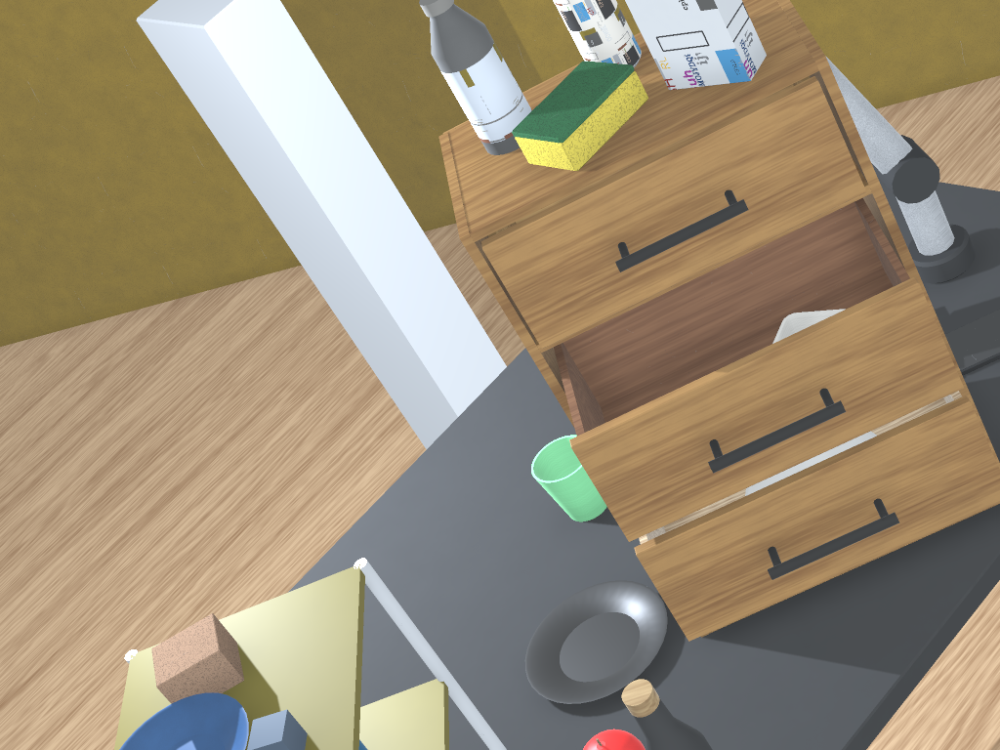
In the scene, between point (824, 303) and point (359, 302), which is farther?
point (359, 302)

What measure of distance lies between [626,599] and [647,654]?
9.9 cm

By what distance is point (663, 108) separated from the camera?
5.505 feet

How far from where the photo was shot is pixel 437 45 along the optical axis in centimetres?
169.5

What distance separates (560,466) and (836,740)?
568mm

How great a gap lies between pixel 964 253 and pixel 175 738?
1133mm

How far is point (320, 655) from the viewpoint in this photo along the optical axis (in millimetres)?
1682

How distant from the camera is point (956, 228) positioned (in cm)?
225.6

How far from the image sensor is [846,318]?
5.205ft

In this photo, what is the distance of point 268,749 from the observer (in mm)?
1572

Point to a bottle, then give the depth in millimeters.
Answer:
(477, 74), 1701 millimeters

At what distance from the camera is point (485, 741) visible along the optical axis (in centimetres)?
190.4

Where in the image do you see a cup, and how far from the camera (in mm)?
(567, 480), 2170 mm

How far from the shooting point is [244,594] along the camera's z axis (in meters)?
4.074

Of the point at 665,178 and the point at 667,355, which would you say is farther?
the point at 667,355

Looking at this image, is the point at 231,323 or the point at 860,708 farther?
the point at 231,323

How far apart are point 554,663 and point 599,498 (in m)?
0.240

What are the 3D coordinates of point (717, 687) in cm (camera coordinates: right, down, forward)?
(23.0, 33.1, 192.7)

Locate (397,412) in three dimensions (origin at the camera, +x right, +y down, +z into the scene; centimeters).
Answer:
(-24.2, 8.9, 432.8)
